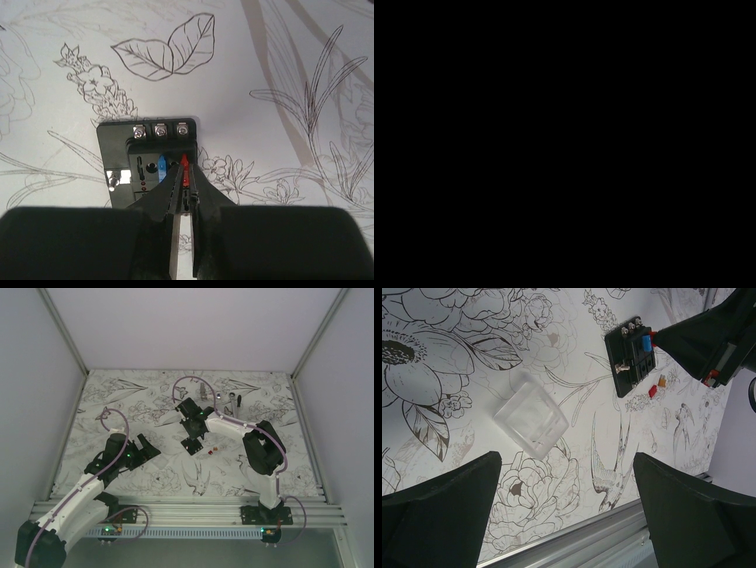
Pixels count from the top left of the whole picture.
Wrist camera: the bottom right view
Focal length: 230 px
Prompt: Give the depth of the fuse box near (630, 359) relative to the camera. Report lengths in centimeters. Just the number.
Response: 27.8

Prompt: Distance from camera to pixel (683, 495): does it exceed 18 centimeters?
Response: Nope

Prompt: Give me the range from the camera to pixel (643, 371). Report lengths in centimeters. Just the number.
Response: 29.9

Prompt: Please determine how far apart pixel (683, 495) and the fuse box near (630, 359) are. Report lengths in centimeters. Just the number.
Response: 22.4

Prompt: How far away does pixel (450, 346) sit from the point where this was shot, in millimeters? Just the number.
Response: 164

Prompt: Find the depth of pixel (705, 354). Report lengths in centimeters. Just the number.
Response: 23.3

